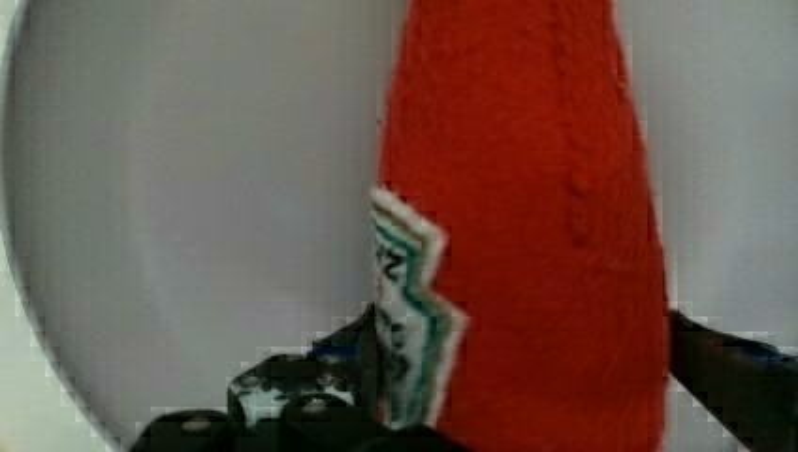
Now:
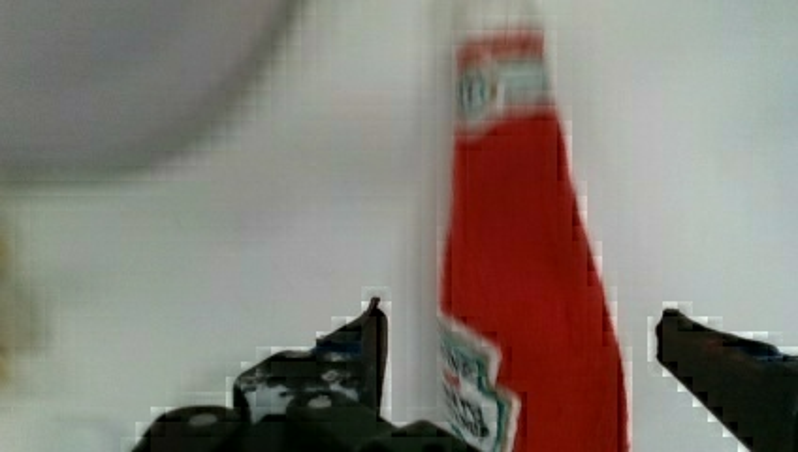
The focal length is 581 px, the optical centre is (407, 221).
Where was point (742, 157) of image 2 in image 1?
out of view
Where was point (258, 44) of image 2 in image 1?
out of view
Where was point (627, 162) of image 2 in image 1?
out of view
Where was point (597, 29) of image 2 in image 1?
out of view
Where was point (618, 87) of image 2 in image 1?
out of view
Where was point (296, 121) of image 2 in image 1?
out of view
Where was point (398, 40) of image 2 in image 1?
out of view
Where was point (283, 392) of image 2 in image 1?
on the gripper
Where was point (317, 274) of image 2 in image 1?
out of view
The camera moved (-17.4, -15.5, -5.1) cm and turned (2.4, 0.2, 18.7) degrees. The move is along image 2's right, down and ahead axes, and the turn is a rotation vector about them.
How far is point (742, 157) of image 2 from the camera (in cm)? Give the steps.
In image 1: out of view, so can't triangulate
Depth ≈ 24.2 cm
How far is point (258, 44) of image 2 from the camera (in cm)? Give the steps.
In image 1: out of view, so can't triangulate
Depth ≈ 25.5 cm
